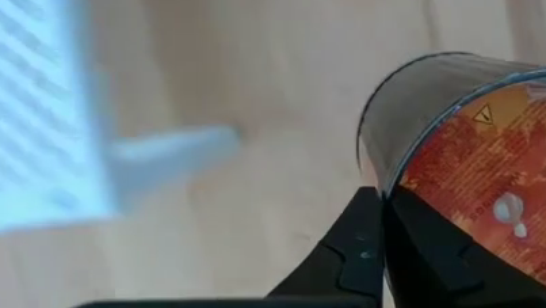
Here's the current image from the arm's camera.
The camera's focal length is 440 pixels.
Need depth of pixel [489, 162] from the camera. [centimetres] 11.4 cm
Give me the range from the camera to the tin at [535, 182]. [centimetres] 11.3 cm
